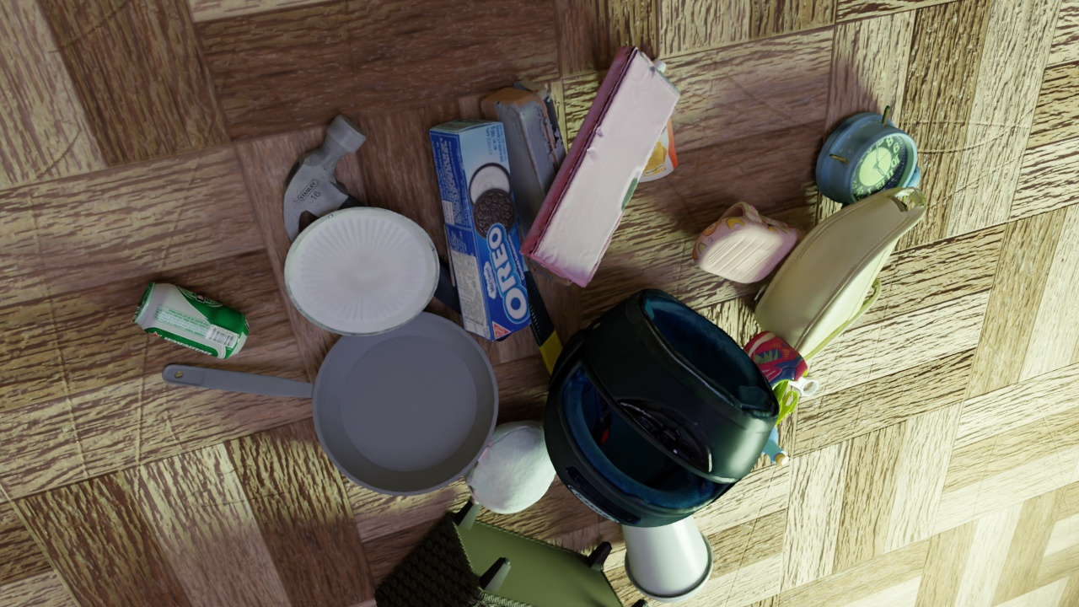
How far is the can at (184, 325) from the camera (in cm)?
77.9
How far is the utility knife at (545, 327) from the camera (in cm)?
92.4
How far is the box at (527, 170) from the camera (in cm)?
81.6
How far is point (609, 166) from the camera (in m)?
0.764
